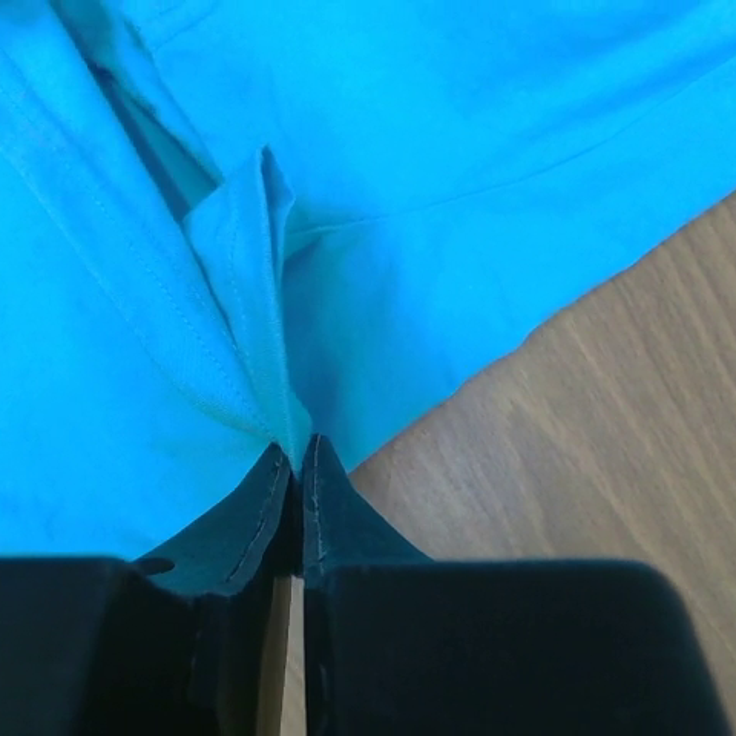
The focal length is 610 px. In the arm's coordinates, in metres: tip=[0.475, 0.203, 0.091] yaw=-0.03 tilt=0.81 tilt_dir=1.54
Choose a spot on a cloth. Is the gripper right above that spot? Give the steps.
Cloth: pixel (152, 241)
Where the gripper would land: (302, 450)
Error right in the picture ≈ -0.043 m
Error up in the picture ≈ 0.055 m
Picture right, in the arm's axes = (cos(yaw), sin(yaw)) = (cos(-0.03), sin(-0.03)) = (1.000, -0.030)
Picture up, in the arm's axes = (-sin(yaw), cos(yaw)) = (0.030, 1.000)
Move = error right · picture right + error up · picture up = -0.043 · (1.000, -0.030) + 0.055 · (0.030, 1.000) = (-0.041, 0.056) m
Goal = tip + move = (0.475, 0.203) + (-0.041, 0.056) = (0.434, 0.259) m
Distance to move = √((-0.041)² + 0.056²) = 0.069 m
Lined up (within 0.02 m)? 0.069 ≥ 0.02, so no
